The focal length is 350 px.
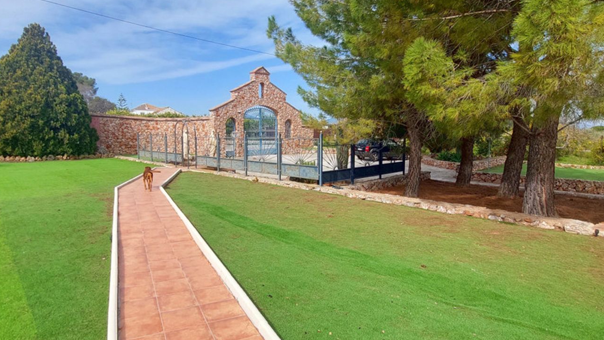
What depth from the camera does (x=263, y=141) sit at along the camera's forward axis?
12.8m

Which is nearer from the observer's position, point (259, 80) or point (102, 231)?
point (102, 231)

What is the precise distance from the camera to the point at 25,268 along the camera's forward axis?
379 cm

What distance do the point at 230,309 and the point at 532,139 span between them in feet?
21.9

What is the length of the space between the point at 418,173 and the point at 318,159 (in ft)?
8.52

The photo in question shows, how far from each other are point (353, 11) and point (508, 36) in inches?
102

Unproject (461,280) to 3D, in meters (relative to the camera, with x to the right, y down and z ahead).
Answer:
(1.66, 1.16, 3.92)

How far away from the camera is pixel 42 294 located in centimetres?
321

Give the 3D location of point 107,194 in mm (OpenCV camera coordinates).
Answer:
(-4818, 614, 8305)

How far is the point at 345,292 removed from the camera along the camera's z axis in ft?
11.5

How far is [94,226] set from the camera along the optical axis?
18.2 ft

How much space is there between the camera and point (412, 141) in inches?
365

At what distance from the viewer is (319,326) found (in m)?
2.89

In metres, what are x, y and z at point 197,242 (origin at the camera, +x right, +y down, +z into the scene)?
(-1.48, 1.00, 4.81)

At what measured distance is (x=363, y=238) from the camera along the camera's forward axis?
5334 mm

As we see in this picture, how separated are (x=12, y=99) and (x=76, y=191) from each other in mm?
13244

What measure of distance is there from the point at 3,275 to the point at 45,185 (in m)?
7.19

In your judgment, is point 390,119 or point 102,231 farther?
point 390,119

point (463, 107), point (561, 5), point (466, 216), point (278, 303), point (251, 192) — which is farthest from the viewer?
point (251, 192)

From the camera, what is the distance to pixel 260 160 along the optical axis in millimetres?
12012

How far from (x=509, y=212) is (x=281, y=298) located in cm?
506

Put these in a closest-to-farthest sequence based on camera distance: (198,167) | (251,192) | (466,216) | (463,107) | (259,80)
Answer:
(463,107)
(466,216)
(251,192)
(198,167)
(259,80)

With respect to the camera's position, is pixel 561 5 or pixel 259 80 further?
pixel 259 80
